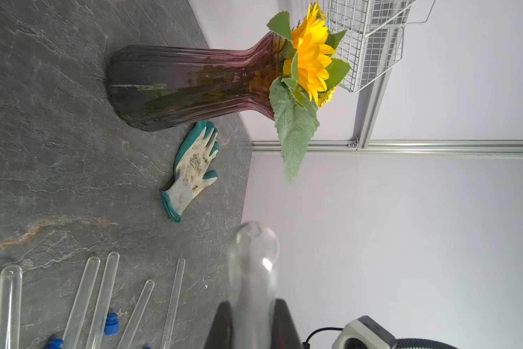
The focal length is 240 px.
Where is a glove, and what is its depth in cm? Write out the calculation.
Pixel: (198, 150)
Edges: (173, 221), (214, 126)
Span in the image = √((214 − 173)² + (221 − 126)²) = 103 px
Real span ≈ 20.4 cm
Depth = focal length × real span / span in the image = 240 × 20.4 / 103 = 47.5 cm
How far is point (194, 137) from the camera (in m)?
0.46
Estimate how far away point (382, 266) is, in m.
0.70
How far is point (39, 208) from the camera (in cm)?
22.5
